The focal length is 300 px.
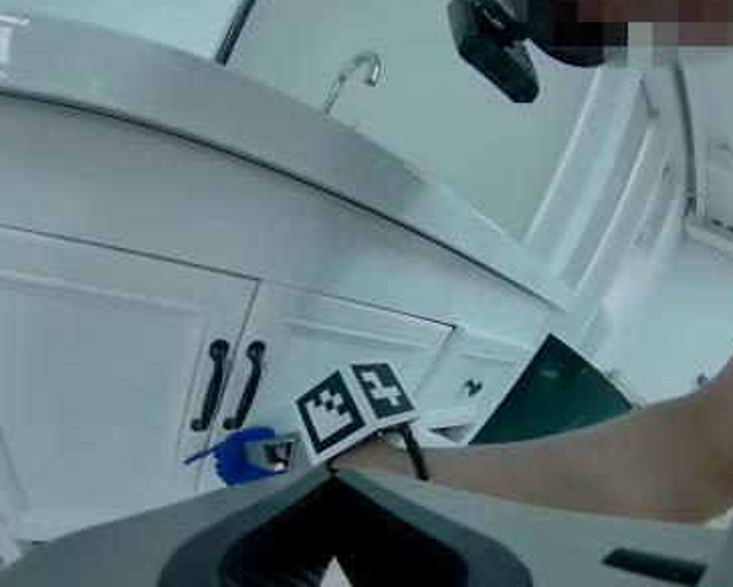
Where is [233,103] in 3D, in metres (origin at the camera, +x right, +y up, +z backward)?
(-0.084, 0.127, -0.174)

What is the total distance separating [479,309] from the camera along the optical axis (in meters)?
0.46

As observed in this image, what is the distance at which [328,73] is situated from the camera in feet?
2.54

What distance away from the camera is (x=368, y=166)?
24.6 cm

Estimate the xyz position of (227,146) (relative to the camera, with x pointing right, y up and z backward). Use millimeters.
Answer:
(-93, 103, -188)

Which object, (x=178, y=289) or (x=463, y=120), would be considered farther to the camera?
(x=463, y=120)

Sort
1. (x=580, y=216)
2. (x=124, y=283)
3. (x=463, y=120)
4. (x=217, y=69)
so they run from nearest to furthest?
(x=217, y=69), (x=124, y=283), (x=463, y=120), (x=580, y=216)

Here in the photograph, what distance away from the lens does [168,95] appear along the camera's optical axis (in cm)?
15.0

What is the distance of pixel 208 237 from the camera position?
22.7 cm

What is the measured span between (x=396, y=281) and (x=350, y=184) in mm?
138

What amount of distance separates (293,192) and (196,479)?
0.39 m

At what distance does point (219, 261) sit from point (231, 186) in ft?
0.21

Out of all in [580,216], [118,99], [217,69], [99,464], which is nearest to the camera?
[118,99]

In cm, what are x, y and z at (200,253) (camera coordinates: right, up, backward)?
(-13.5, 3.5, -22.9)

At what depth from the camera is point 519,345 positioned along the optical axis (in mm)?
578

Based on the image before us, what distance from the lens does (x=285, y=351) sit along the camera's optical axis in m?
0.32

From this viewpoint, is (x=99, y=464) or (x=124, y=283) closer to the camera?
(x=124, y=283)

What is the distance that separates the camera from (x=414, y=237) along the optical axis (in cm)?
33.4

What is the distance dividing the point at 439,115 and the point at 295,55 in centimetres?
52.3

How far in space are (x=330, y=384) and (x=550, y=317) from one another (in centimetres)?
58.6

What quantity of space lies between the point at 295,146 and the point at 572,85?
181.3 centimetres

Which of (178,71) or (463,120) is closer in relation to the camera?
(178,71)

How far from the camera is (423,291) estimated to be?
1.247ft
